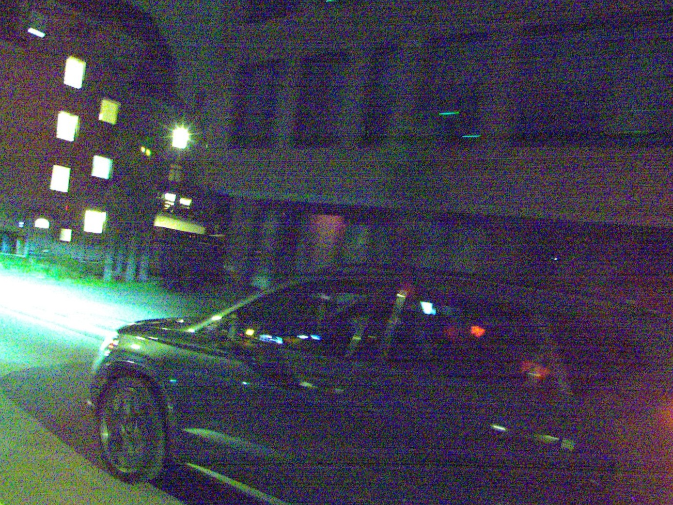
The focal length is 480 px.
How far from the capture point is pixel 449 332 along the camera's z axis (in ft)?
7.96

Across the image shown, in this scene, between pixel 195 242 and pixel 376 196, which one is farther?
pixel 195 242

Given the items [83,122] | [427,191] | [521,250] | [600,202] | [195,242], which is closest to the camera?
[427,191]

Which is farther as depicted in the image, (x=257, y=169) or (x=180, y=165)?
(x=180, y=165)

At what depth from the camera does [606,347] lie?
77.3 inches

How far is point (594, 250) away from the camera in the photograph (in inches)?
496

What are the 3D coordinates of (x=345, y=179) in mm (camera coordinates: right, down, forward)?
(254, -2068, 14112)

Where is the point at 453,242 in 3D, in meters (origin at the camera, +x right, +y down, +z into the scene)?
(3.53, -0.29, 14.62)

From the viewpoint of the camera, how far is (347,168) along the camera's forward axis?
46.2ft

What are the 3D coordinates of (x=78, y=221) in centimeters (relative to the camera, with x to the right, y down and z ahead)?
(-1449, -166, 2656)

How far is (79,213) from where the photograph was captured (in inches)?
1047

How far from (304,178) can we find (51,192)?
17.8 m

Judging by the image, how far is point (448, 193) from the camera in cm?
1005

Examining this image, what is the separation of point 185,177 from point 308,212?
101 feet

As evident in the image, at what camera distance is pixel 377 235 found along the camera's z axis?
1594 centimetres

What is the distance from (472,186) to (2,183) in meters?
23.2

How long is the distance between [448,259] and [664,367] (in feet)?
42.3

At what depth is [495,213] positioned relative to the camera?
13335 mm

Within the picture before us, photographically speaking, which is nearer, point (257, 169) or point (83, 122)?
point (257, 169)

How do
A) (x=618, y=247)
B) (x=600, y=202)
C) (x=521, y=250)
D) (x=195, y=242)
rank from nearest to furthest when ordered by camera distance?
(x=600, y=202) < (x=618, y=247) < (x=521, y=250) < (x=195, y=242)

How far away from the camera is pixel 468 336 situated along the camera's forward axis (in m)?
3.08

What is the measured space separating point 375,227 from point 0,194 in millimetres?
19823

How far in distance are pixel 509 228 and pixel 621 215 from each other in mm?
2990
